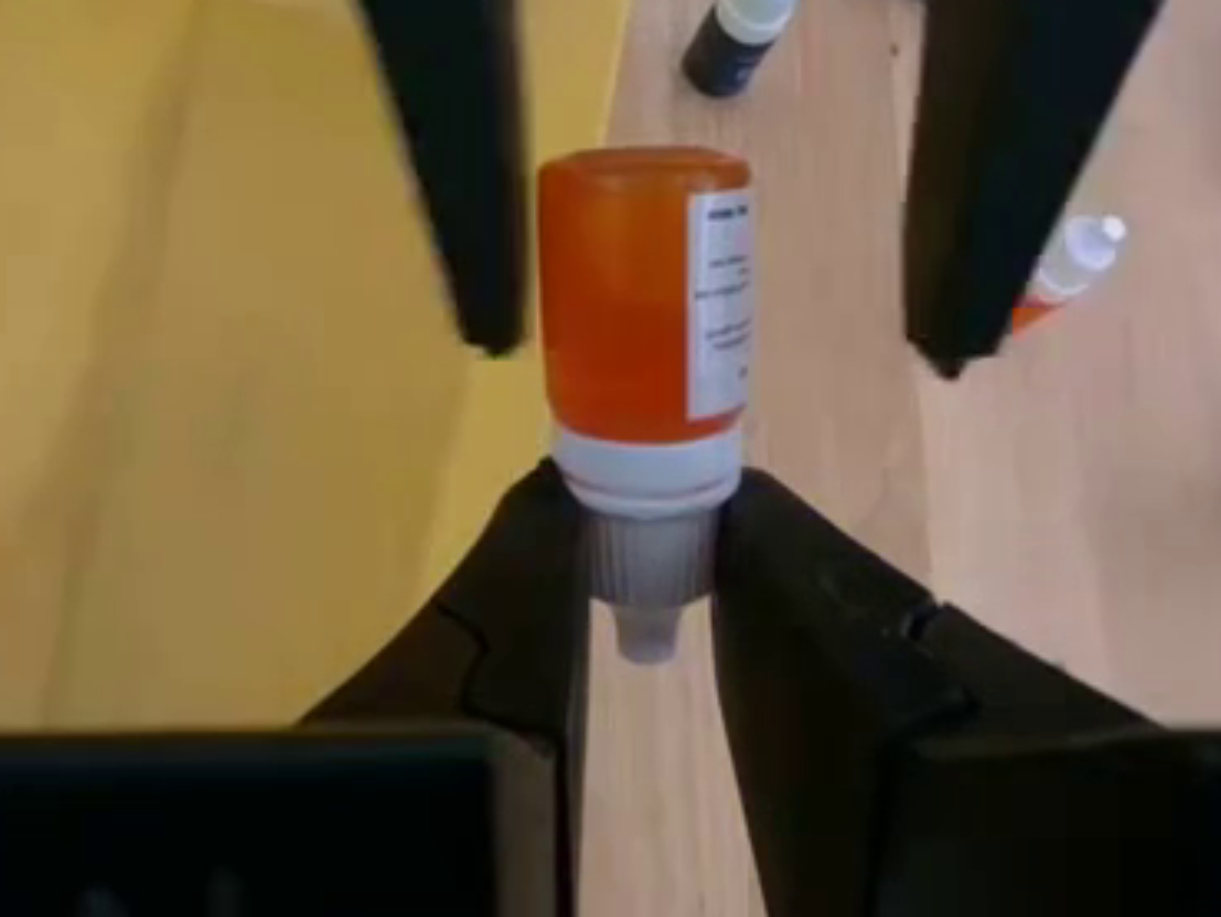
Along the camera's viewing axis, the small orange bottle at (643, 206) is 0.09m out.
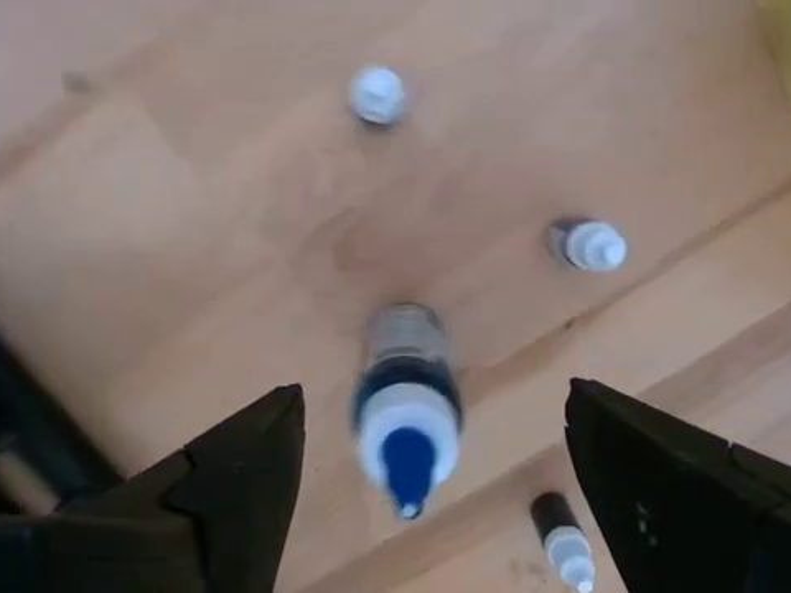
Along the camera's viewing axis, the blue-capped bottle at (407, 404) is 0.15m out.
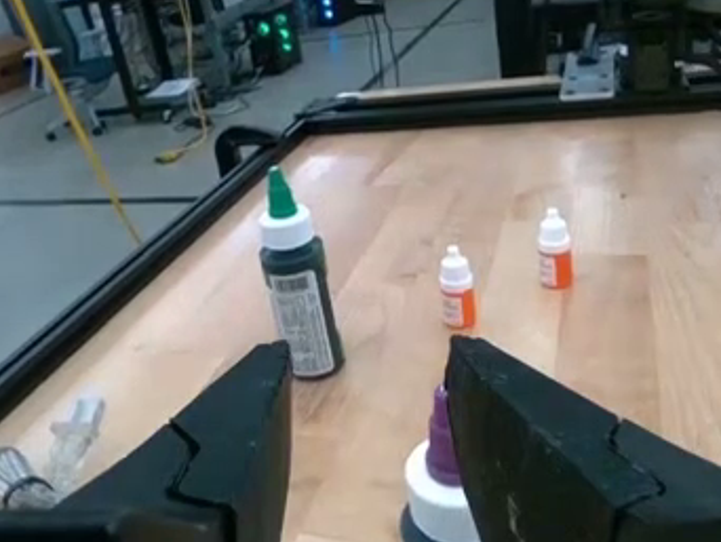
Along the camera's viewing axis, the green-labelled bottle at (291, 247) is 0.35m out.
